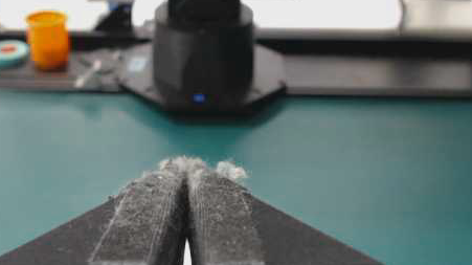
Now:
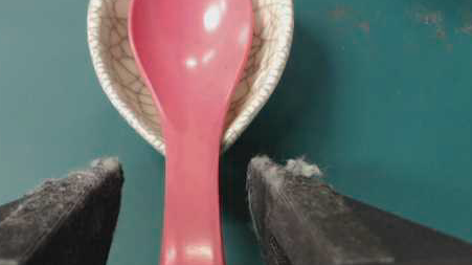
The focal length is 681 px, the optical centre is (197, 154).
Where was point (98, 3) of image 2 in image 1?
out of view
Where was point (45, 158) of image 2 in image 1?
out of view
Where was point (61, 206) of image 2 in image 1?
on the gripper
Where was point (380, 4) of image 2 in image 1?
out of view
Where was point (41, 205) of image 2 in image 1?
on the gripper
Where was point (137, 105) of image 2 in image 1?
out of view
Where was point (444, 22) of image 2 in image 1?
out of view
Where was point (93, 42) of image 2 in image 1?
out of view
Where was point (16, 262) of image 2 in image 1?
on the gripper
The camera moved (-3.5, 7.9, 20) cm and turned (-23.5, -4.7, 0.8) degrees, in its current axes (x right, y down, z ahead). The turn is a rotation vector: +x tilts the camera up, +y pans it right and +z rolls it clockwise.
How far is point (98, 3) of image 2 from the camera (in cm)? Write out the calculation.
Same point in image 1: out of view, so can't triangulate
Depth ≈ 20.4 cm
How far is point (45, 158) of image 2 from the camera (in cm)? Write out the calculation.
Same point in image 1: out of view, so can't triangulate
Depth ≈ 20.3 cm
